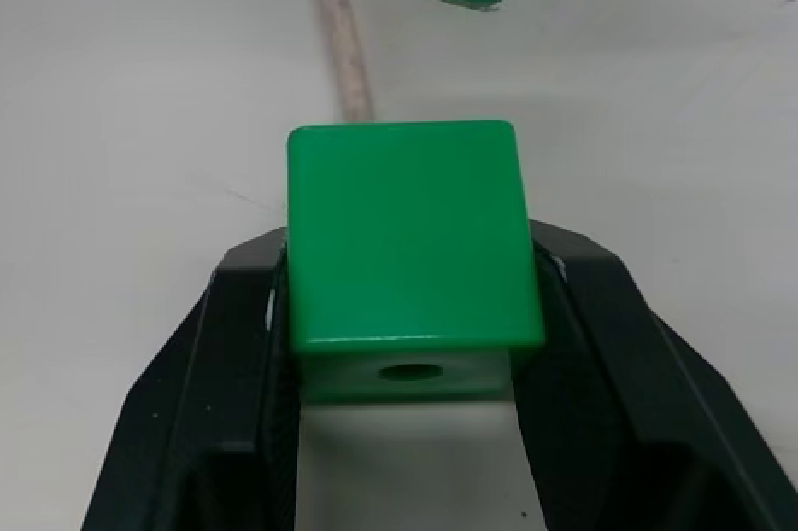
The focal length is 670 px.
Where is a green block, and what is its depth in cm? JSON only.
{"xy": [409, 239], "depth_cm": 7.7}
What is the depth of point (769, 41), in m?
0.129
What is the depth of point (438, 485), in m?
0.088
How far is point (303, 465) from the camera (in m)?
0.090
